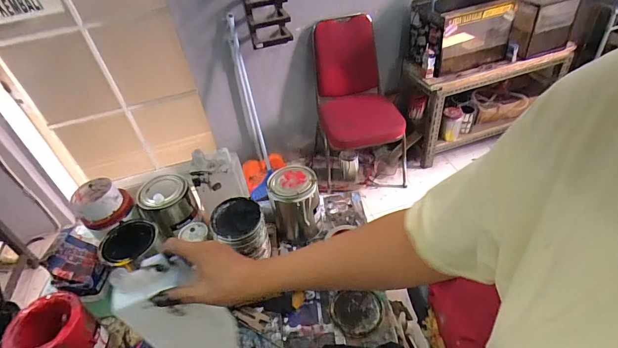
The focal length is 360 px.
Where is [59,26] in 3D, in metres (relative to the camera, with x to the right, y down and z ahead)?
(-1.201, -0.708, 1.715)

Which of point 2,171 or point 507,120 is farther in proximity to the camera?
point 507,120

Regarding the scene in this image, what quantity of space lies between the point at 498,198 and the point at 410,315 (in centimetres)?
55.8

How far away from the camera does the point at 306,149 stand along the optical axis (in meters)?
2.337

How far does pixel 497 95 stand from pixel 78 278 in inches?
96.35

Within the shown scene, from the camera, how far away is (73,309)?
0.579 m

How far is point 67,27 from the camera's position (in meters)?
1.715

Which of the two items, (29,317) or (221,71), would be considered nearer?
(29,317)

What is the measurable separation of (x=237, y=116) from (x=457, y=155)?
1.355 m

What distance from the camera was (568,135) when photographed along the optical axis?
0.748 ft

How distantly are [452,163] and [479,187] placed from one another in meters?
2.011

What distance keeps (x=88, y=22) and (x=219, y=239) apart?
5.291 ft

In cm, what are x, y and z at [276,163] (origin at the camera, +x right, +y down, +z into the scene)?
(-21.7, -6.7, 234.9)

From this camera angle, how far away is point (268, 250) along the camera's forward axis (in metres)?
0.735

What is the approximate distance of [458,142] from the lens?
2169mm

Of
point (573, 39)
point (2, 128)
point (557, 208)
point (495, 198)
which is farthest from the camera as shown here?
point (573, 39)

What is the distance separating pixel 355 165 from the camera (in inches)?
83.78

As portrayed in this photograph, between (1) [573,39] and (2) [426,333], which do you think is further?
(1) [573,39]

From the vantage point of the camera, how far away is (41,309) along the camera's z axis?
57.8cm

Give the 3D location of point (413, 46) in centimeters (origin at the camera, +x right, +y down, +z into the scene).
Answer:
(59.9, -73.2, 204.8)

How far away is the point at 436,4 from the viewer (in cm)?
202.7

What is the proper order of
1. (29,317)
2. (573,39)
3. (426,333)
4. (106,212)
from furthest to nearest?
1. (573,39)
2. (426,333)
3. (106,212)
4. (29,317)

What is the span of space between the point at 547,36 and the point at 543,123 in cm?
216.0
